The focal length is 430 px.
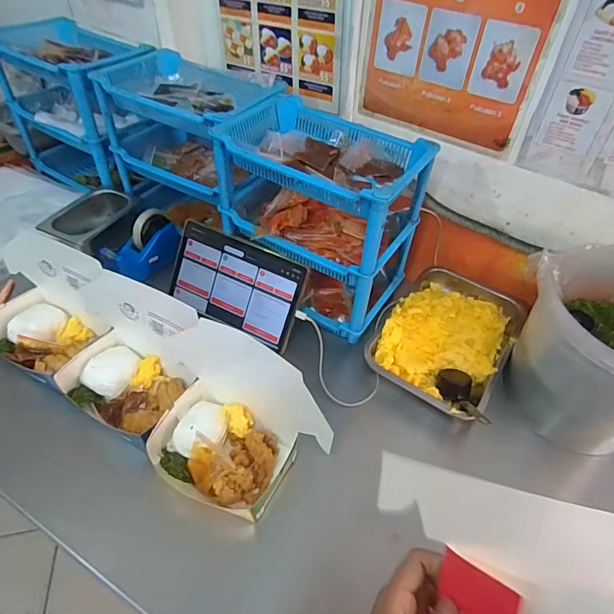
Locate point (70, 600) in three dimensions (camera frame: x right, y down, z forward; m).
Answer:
(-0.633, 0.786, 1.204)

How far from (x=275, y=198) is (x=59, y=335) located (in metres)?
0.435

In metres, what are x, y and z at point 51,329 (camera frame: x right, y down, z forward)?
(-0.429, 0.037, 0.741)

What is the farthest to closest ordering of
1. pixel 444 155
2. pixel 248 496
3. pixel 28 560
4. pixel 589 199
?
1. pixel 28 560
2. pixel 444 155
3. pixel 589 199
4. pixel 248 496

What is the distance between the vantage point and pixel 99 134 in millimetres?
874

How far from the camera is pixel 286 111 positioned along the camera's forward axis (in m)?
0.739

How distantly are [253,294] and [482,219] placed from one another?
17.98 inches

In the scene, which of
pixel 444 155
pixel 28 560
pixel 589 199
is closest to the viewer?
pixel 589 199

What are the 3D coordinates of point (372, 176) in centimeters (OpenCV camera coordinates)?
(10.5, -20.9, 67.3)

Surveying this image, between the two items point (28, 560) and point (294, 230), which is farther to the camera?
point (28, 560)

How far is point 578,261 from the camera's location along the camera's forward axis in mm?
641

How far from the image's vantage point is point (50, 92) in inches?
46.56

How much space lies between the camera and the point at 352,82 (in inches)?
30.58

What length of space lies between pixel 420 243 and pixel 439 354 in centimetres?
29.2

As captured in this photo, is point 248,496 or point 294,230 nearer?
point 248,496

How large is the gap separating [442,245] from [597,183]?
0.988 feet

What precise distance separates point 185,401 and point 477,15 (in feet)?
2.346

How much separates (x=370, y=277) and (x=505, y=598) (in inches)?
17.04

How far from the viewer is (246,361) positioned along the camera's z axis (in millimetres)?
659

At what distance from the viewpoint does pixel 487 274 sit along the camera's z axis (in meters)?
0.864

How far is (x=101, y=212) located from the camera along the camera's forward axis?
3.067 feet

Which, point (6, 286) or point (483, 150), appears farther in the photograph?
point (6, 286)

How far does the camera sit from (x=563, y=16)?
0.559m
